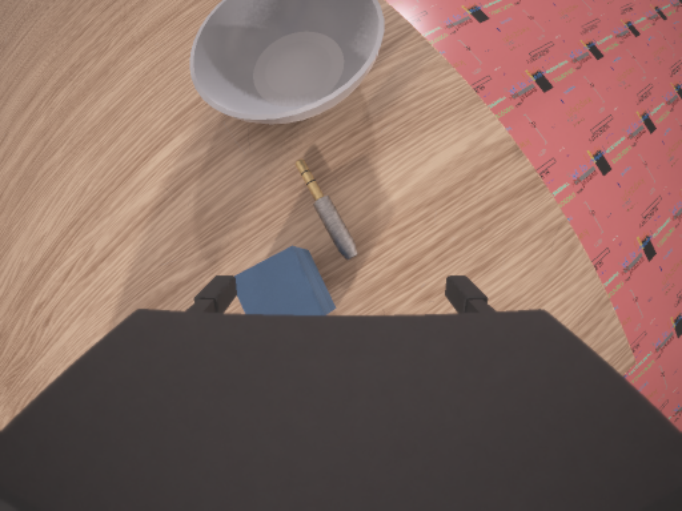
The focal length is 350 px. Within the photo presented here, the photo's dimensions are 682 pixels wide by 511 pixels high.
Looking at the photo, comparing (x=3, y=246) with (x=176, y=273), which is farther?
(x=3, y=246)

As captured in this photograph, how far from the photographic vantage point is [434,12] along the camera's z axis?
95.6cm

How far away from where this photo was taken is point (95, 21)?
263 millimetres

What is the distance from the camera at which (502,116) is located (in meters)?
0.91

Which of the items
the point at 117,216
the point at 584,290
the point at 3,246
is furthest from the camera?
the point at 3,246

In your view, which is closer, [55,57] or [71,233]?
[71,233]

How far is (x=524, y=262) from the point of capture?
19.5 centimetres

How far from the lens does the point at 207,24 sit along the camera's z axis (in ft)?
0.61

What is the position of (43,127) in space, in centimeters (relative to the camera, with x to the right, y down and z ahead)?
(-32.7, -14.1, 26.3)

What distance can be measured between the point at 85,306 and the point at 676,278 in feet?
4.86

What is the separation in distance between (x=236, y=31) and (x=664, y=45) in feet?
5.67

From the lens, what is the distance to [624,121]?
848mm

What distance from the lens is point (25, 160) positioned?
26.5cm

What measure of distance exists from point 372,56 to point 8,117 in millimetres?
475

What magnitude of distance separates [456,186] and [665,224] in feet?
3.94

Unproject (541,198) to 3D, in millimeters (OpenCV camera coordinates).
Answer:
(128, -36, 195)

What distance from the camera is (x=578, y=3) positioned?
878 mm
